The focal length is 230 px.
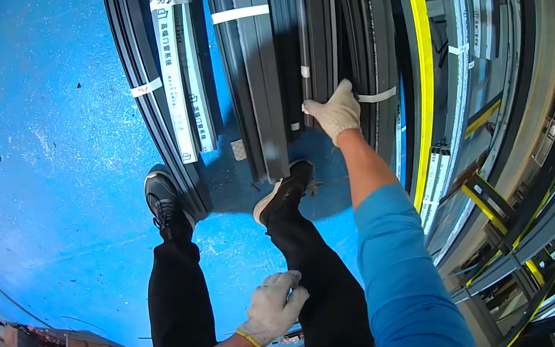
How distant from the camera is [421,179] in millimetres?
675

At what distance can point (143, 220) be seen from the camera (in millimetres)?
609

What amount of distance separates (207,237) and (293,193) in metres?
0.344

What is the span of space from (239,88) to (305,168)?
1.022 feet

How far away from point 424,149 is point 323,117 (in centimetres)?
36.9

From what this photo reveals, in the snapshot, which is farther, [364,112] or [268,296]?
[364,112]

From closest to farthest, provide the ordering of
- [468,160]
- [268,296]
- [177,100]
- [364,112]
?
1. [268,296]
2. [177,100]
3. [364,112]
4. [468,160]

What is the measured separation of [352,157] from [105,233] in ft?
2.510

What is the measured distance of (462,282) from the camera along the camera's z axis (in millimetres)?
620

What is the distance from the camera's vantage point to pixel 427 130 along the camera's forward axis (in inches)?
20.98

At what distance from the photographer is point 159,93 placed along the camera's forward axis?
15.41 inches

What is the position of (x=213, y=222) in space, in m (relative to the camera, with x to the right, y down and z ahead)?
(-0.207, 0.158, 0.712)

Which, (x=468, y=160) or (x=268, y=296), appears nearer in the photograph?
(x=268, y=296)

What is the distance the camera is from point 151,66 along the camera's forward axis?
1.163ft

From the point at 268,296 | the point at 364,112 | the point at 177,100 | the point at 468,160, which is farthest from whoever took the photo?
the point at 468,160

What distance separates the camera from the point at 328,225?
990 millimetres

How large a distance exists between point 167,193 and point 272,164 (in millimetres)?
280

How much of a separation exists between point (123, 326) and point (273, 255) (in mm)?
1130

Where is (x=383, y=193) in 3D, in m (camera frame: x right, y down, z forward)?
(0.152, 0.028, 0.304)

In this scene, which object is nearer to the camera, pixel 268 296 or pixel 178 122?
pixel 268 296

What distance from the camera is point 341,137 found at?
0.423 metres

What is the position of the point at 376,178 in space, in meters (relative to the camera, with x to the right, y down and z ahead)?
(0.161, 0.008, 0.352)

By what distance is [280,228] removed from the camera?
57.4 cm
